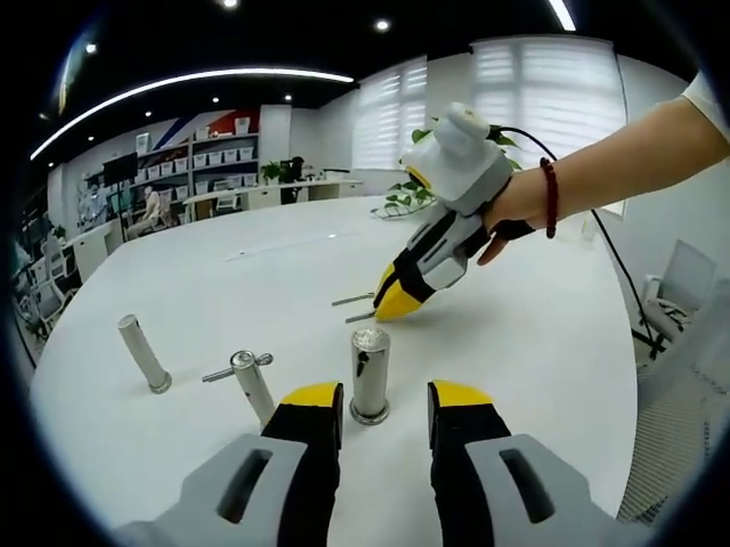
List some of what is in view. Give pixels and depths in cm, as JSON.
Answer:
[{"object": "cotter pin", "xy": [234, 368], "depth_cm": 9.1}]

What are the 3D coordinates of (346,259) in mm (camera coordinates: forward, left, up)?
(392, 57, 30)

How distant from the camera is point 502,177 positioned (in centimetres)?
15.6

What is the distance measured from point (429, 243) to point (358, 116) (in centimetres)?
441.4

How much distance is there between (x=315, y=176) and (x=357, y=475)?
402.4cm

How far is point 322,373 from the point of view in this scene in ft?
0.562

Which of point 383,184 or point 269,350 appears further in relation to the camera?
point 383,184

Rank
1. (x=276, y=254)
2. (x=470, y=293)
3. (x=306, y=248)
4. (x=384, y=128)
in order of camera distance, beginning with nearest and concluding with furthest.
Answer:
(x=470, y=293), (x=276, y=254), (x=306, y=248), (x=384, y=128)

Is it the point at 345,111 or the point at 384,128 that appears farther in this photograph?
the point at 345,111

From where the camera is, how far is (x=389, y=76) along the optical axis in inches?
110.71

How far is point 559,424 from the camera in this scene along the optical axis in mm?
116

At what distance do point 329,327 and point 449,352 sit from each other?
0.115 meters

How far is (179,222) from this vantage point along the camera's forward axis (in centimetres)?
336.3

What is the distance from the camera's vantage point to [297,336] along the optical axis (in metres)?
0.208

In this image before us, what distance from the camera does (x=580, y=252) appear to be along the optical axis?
0.570m

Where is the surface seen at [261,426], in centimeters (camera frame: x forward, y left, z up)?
(11.8, 7.6, -9.5)

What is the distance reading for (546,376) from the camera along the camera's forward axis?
162 millimetres

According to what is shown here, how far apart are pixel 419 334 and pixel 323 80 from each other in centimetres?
526.6
